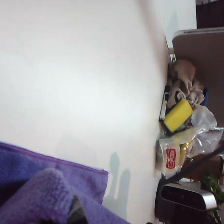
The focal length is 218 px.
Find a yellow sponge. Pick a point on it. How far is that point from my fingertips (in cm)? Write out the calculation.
Where the fingertips would meet: pixel (68, 203), depth ~ 9.5 cm
Yellow sponge: pixel (177, 115), depth ~ 74.4 cm
Forward = object depth - fingertip depth = 74.4 - 9.5 = 64.9 cm
Right of the fingertips ~ 30.8 cm
Down from the fingertips ~ -3.9 cm
Total distance = sqrt(forward**2 + right**2 + down**2) = sqrt(64.9**2 + 30.8**2 + (-3.9)**2) = 71.9 cm
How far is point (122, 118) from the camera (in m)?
0.423
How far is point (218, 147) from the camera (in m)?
0.804
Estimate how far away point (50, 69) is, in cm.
22.3
